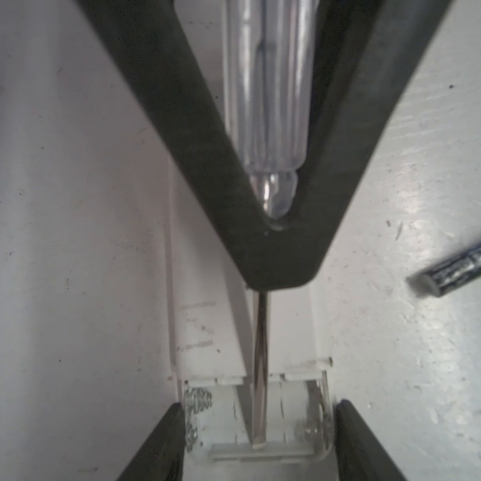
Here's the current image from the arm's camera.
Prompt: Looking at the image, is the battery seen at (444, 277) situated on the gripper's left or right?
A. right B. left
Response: A. right

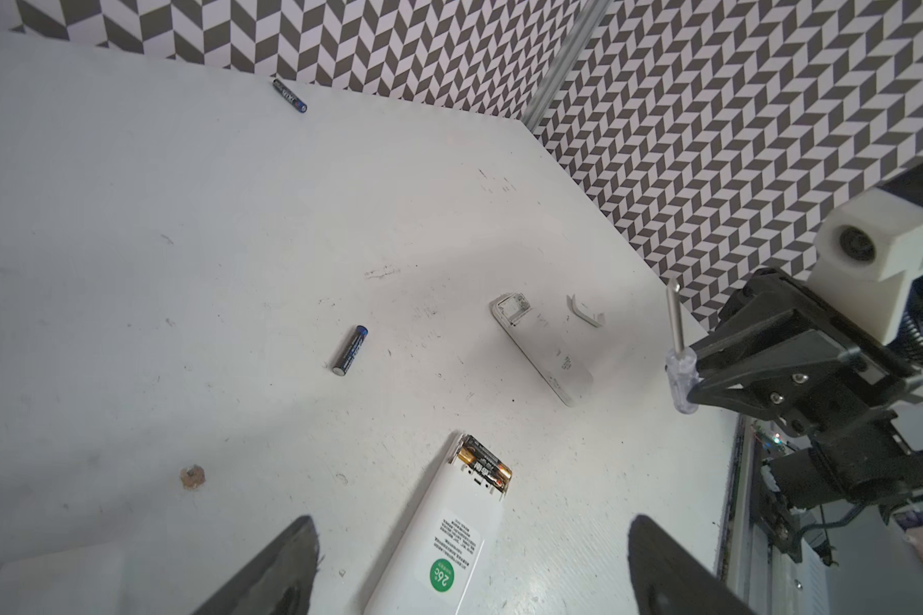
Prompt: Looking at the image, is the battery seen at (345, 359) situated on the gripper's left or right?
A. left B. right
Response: A. left

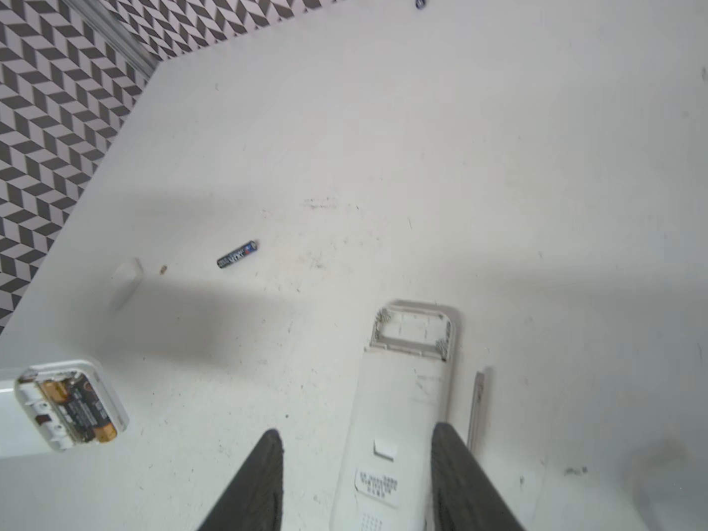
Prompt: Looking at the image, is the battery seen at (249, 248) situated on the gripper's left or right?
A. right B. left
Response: B. left

